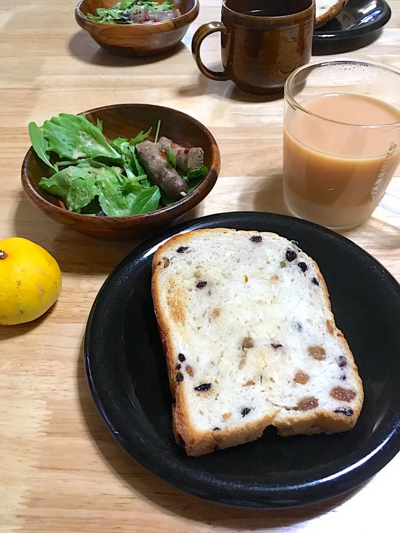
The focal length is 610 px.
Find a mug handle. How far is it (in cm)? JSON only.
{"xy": [198, 44], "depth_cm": 58.3}
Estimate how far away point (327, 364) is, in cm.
37.6
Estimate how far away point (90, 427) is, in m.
0.37
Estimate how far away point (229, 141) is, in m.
0.57
